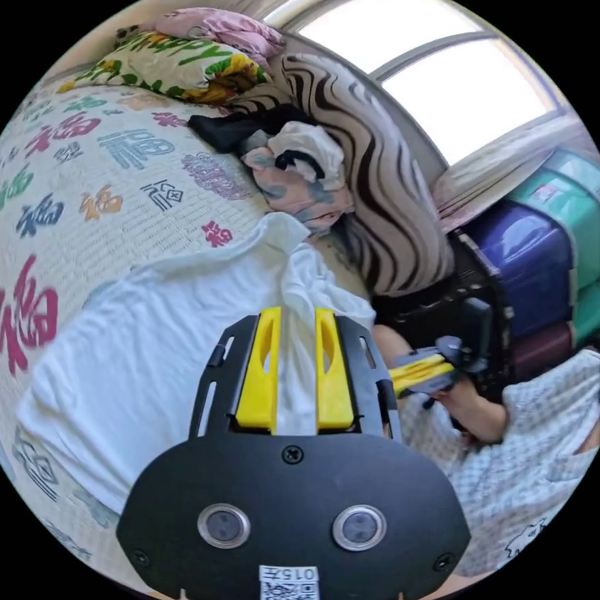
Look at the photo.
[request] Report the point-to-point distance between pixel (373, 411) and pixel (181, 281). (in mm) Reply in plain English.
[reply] Best guess: 239 mm.
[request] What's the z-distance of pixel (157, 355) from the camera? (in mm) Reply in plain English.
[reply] I'd estimate 162 mm.
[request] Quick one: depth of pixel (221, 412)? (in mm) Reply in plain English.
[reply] Maybe 60 mm.
